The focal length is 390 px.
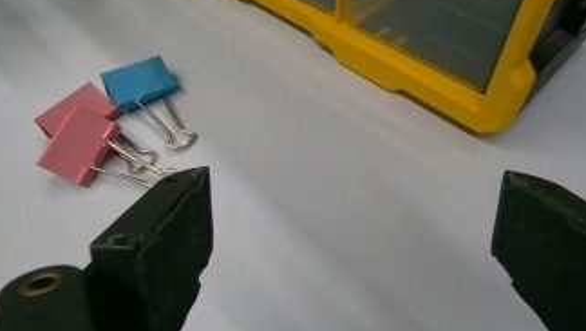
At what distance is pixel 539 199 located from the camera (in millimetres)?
80

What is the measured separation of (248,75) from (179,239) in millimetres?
228

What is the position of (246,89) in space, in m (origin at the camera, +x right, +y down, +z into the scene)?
(-0.033, -0.055, 0.284)

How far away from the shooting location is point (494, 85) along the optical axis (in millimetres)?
208

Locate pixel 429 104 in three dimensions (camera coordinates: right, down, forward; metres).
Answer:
(0.088, -0.040, 0.249)

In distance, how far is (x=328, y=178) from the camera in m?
0.230

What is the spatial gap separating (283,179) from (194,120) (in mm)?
81

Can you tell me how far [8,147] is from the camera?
0.268 meters

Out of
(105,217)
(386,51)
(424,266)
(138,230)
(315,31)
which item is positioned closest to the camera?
(138,230)

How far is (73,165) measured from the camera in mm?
233

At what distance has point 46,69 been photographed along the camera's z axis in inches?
12.55

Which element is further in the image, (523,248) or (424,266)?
(424,266)

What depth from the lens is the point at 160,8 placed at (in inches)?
14.26

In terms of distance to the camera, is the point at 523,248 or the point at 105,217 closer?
the point at 523,248

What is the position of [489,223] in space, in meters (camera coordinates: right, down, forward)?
(0.104, 0.031, 0.202)

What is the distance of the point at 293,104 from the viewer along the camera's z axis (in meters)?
0.271

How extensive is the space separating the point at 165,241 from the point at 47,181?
0.701 feet

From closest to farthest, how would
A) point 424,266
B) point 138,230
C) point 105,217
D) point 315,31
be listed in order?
point 138,230
point 424,266
point 105,217
point 315,31

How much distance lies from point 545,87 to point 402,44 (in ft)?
0.347

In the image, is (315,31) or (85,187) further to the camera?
(315,31)

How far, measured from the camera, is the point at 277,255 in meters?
0.204

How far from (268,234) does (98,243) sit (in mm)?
147
